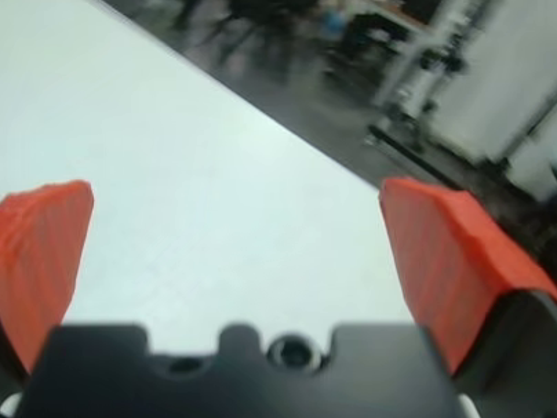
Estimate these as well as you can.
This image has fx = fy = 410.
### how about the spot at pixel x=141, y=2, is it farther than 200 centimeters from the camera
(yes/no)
Yes

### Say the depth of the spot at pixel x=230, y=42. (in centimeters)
The spot at pixel x=230, y=42 sits about 268.3 centimeters away.

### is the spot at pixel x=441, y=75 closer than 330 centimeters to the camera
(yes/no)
Yes

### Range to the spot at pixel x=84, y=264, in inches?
Looks like 11.5 inches.

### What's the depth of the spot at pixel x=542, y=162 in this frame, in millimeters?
It's about 2528 millimeters away.

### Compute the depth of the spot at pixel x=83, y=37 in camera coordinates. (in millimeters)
Estimated at 601 millimeters.

